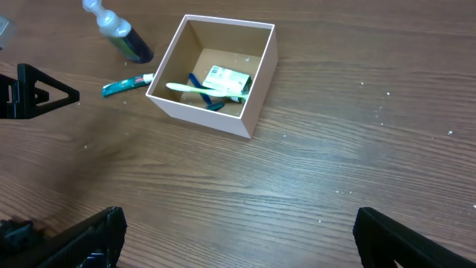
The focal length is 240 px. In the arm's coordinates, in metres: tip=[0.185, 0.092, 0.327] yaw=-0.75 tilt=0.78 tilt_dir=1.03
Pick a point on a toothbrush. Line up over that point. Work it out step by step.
Toothbrush: pixel (177, 86)
Where the gripper would land: (276, 218)
Error right in the picture ≈ -0.178 m
Error up in the picture ≈ 0.242 m
Picture right, in the arm's axes = (cos(yaw), sin(yaw)) = (cos(-0.75), sin(-0.75)) = (0.732, -0.682)
Picture up, in the arm's axes = (-sin(yaw), cos(yaw)) = (0.682, 0.732)
Move = error right × picture right + error up × picture up = -0.178 × (0.732, -0.682) + 0.242 × (0.682, 0.732) = (0.035, 0.299) m
Goal = tip + move = (0.185, 0.092) + (0.035, 0.299) = (0.220, 0.391) m
Distance to move = √(0.035² + 0.299²) = 0.301 m
Lined up before the move (within 0.02 m)? 0.301 ≥ 0.02, so no
